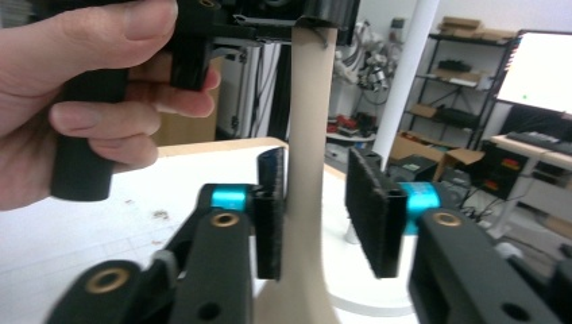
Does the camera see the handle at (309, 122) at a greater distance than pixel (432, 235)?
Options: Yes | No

Yes

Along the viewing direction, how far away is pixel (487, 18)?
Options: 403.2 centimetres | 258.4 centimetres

258.4 centimetres

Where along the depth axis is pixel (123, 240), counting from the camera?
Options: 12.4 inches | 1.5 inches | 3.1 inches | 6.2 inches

12.4 inches

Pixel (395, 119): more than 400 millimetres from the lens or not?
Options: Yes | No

No

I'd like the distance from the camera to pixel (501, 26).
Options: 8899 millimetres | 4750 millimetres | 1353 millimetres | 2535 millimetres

2535 millimetres

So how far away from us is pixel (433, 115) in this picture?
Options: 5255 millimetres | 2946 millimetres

2946 millimetres

